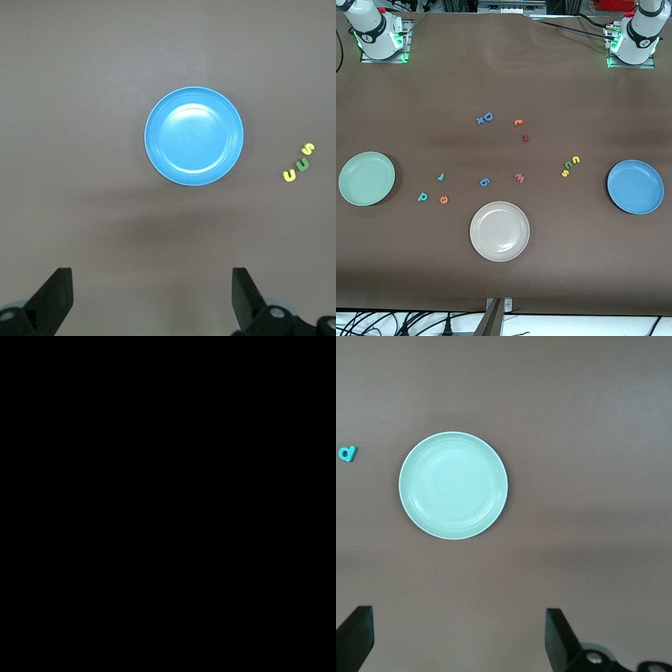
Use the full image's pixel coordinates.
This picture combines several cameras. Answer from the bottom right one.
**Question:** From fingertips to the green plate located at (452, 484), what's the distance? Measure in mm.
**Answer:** 410

